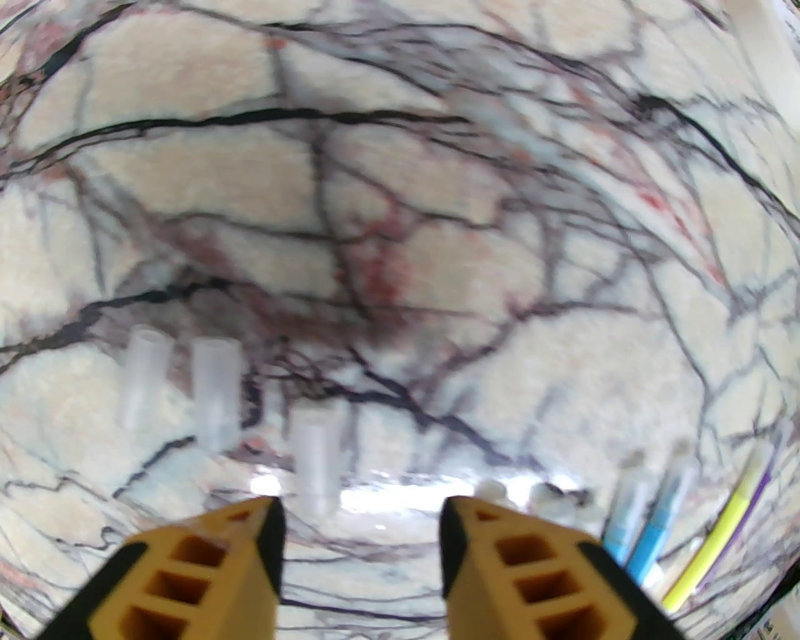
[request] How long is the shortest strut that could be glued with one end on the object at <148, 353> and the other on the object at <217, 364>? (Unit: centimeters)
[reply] 1
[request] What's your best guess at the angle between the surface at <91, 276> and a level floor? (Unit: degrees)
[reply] 0
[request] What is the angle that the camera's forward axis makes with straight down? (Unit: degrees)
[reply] 12
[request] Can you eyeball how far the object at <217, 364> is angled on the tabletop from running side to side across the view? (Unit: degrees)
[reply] 84
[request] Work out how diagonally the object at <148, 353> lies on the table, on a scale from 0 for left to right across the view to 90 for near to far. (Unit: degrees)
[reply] 58
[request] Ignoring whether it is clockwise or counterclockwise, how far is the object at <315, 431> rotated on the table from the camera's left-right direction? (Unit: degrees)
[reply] 87
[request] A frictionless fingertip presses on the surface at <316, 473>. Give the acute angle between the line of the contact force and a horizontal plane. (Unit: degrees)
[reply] 90
